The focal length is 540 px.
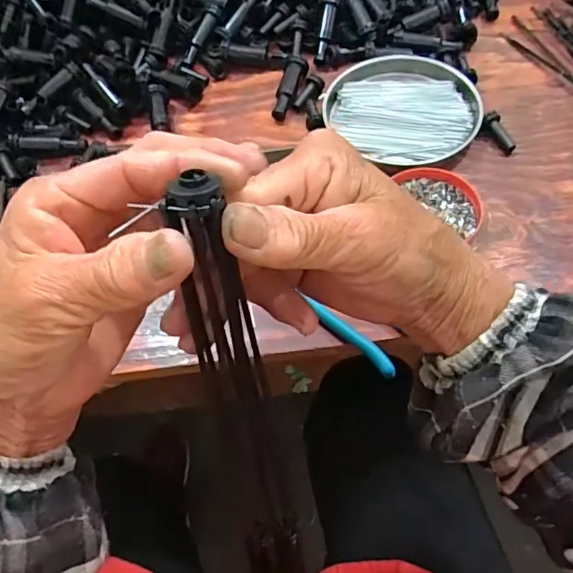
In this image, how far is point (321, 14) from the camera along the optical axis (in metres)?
0.54

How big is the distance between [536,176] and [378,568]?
0.35 m

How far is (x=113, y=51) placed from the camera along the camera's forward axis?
0.54 meters

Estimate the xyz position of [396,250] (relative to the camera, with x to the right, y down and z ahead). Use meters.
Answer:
(0.042, -0.014, 0.210)

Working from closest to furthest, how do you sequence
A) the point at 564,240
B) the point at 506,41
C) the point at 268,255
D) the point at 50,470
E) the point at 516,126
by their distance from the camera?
the point at 268,255 < the point at 50,470 < the point at 564,240 < the point at 516,126 < the point at 506,41

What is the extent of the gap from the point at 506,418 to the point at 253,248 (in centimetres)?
13.9

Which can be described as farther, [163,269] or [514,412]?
[514,412]

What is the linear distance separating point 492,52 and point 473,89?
0.279ft

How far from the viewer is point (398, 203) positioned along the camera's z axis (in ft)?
0.72

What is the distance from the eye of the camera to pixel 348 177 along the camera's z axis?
21.7 cm

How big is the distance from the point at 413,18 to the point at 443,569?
0.51m

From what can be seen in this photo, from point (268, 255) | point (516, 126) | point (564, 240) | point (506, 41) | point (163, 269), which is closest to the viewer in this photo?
point (163, 269)

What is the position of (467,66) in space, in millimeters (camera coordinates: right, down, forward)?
(170, -206, 511)

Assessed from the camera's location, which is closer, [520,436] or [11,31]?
[520,436]

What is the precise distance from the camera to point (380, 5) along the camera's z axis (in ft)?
1.82

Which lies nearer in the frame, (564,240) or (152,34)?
(564,240)

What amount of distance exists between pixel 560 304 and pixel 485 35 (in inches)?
16.16

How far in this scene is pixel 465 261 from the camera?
23.8cm

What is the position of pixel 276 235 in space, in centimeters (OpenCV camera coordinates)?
(-0.4, -1.8, 19.6)

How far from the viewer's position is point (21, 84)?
50.3 cm

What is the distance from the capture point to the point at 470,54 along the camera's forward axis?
53.6 cm

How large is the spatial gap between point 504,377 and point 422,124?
323mm

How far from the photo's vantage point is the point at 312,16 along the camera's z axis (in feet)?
1.78
